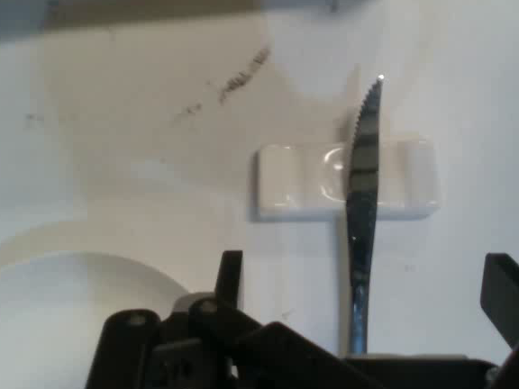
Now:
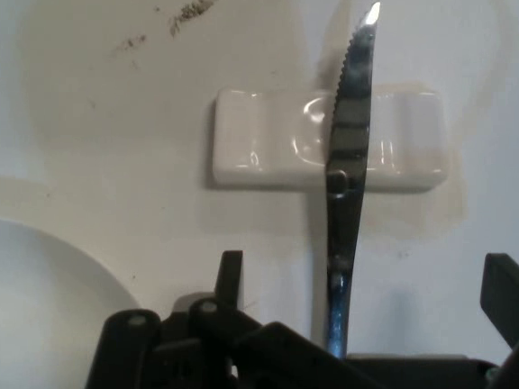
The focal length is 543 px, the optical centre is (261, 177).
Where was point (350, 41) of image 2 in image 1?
[362, 106]
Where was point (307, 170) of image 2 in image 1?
[332, 205]
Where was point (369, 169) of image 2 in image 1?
[380, 203]
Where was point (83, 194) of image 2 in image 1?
[157, 229]
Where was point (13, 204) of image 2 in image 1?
[104, 239]
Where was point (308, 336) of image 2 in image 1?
[335, 337]
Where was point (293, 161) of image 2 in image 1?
[320, 198]
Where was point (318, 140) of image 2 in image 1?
[339, 182]
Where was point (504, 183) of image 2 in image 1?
[487, 210]
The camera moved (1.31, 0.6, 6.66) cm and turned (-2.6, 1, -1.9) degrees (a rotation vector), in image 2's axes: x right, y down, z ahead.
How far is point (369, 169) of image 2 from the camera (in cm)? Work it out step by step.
In image 1: (380, 203)
Lens distortion: small
Without the rotation = (380, 203) rotated by (2.6, -1, 1.9) degrees = (369, 182)
Shift in y = 182 - 169 = 13 px
Pixels from centre = 182 - 177 = 5 px
Depth = (focal length · move down - pixels from centre · move ahead) / shift = (543 · 0.6 - 5 · 6.66) / 13 = (325.8 - 33.3) / 13 = 292.5 / 13 = 22.5 cm
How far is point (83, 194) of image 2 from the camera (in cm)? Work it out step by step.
In image 1: (157, 229)
Lens distortion: small
Without the rotation = (157, 229) rotated by (2.6, -1, 1.9) degrees = (146, 201)
Shift in x = 146 - 83 = 63 px
Pixels from centre = 146 - 261 = -115 px
Depth = (focal length · move right - pixels from centre · move ahead) / shift = (543 · 1.31 - (-115) · 6.66) / 63 = (711.33 - (-765.9)) / 63 = 1477.23 / 63 = 23.4 cm
